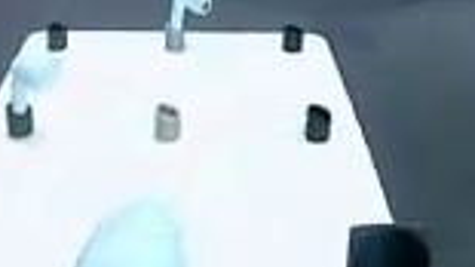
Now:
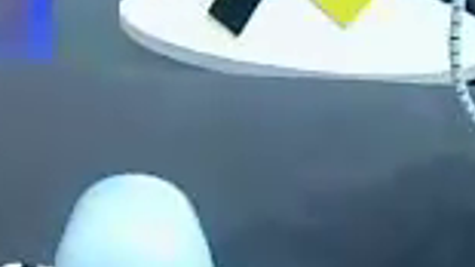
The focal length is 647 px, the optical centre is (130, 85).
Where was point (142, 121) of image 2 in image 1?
out of view
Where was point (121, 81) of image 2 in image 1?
out of view
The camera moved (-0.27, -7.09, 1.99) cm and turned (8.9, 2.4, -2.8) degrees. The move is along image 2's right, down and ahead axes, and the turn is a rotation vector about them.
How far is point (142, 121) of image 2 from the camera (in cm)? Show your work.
Same point in image 1: out of view, so can't triangulate
Depth by eye ≈ 53.5 cm
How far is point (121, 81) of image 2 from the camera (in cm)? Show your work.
Same point in image 1: out of view, so can't triangulate
Depth by eye ≈ 62.7 cm
